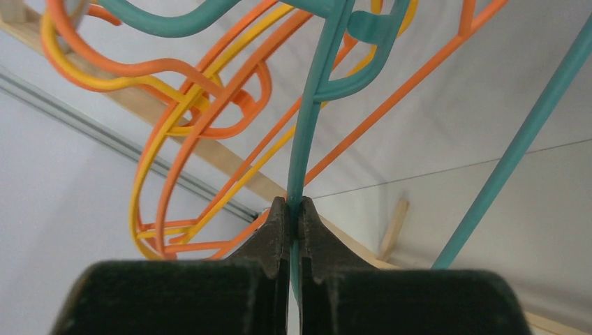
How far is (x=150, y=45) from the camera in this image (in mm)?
470

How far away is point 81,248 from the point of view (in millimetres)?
595

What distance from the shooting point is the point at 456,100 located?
1.458 ft

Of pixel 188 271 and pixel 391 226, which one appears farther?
pixel 391 226

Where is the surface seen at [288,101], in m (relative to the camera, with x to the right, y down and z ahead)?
(-0.017, -0.111, 0.506)

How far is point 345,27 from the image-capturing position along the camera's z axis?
0.108 meters

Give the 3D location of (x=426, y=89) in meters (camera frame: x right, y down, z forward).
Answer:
(0.187, -0.114, 0.438)

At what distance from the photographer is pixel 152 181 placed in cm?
73.7

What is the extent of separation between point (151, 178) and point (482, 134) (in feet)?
2.329

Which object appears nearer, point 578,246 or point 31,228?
point 578,246

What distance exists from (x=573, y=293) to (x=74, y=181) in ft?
2.814

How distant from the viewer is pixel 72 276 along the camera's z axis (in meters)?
0.575

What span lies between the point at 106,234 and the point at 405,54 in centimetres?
66.7

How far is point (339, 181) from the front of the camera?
2.256 feet

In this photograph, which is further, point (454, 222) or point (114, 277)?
point (454, 222)

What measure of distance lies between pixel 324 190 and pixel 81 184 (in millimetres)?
528

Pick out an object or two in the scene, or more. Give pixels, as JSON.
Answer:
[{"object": "teal hanger", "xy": [304, 151]}]

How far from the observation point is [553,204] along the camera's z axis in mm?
445
